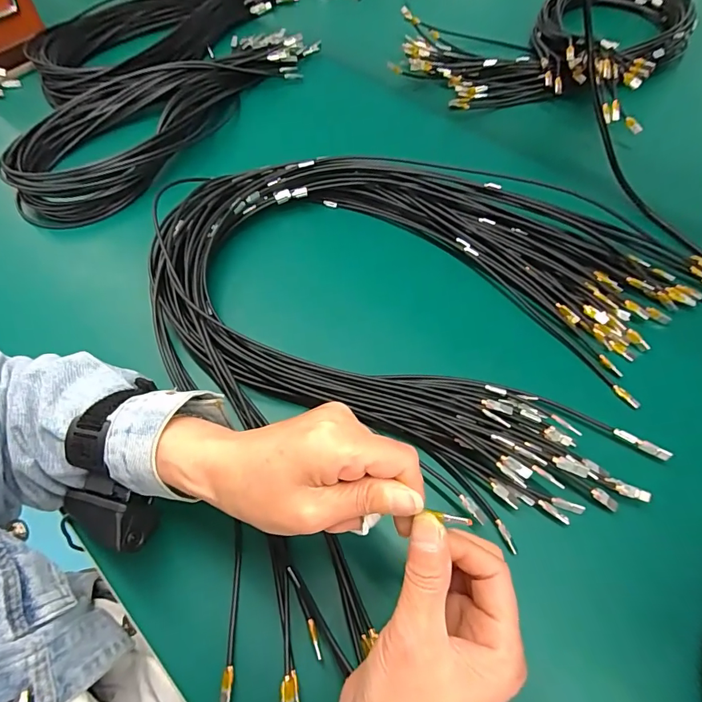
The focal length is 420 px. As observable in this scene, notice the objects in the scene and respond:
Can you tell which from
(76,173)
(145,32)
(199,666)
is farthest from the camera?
(145,32)

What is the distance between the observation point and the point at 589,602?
0.976 feet

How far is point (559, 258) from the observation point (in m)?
0.43

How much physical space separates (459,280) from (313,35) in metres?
0.60

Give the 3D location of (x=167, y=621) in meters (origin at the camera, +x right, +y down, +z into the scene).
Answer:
(-0.135, 0.198, 0.293)

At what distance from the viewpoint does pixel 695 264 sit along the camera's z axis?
440mm

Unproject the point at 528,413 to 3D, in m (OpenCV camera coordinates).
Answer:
(0.146, 0.053, 0.353)

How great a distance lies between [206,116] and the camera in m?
0.57

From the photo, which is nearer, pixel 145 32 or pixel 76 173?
pixel 76 173

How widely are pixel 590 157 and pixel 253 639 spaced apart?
2.105 ft

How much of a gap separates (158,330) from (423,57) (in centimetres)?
57.6

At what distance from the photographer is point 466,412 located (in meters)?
0.34

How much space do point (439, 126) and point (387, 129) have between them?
7.7cm

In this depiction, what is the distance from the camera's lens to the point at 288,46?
0.66m

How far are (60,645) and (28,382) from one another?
16.0 cm

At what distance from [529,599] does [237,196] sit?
46.2 cm

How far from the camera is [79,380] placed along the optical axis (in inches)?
11.11

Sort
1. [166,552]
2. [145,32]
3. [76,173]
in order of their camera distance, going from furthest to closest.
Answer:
[145,32] > [76,173] > [166,552]

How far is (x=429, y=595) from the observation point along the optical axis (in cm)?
18.2

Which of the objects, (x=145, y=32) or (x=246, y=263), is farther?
(x=145, y=32)

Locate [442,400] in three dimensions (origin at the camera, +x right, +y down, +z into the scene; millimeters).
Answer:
(74, 41, 347)

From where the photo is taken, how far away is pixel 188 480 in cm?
22.1

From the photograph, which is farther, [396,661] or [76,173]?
[76,173]
